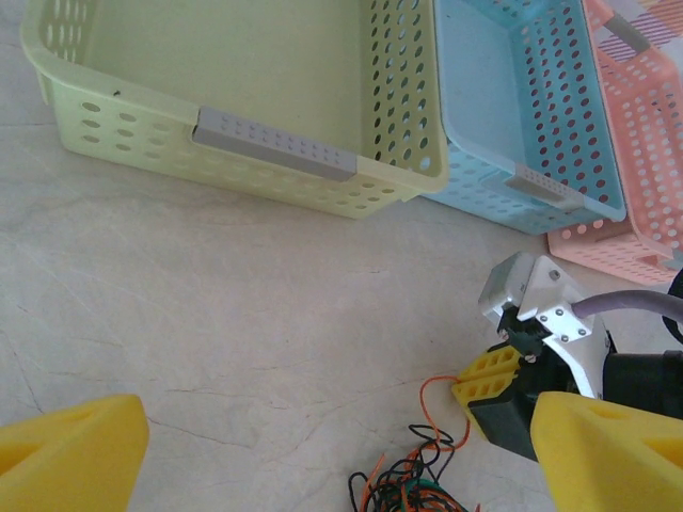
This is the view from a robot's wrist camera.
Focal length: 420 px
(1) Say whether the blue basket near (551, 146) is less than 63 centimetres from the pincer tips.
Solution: Yep.
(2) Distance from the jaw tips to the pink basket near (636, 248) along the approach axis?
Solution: That'd be 0.27 metres.
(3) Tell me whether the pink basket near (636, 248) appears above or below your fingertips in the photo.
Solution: The pink basket near (636, 248) appears above the fingertips in the photo.
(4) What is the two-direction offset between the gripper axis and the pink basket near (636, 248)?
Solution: To center the pink basket near (636, 248) on the tool axis, the gripper moves 0.27 metres right and 0.08 metres down.
